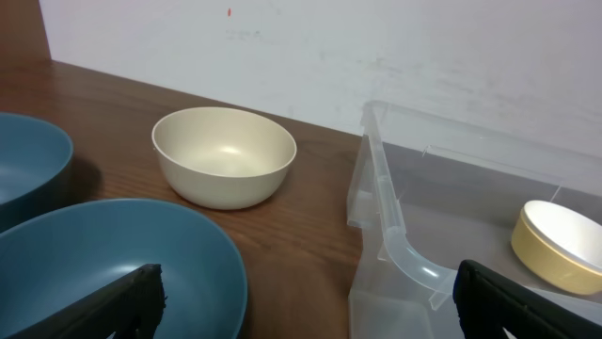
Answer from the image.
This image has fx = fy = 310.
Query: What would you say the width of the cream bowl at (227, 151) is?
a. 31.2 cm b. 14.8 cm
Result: b
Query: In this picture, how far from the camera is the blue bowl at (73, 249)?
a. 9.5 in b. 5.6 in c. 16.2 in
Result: a
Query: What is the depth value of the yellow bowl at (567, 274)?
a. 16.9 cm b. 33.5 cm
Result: b
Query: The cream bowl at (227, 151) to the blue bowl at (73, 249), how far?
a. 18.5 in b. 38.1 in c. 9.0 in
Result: c
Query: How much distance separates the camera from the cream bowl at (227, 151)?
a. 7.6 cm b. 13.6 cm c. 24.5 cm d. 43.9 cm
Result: d
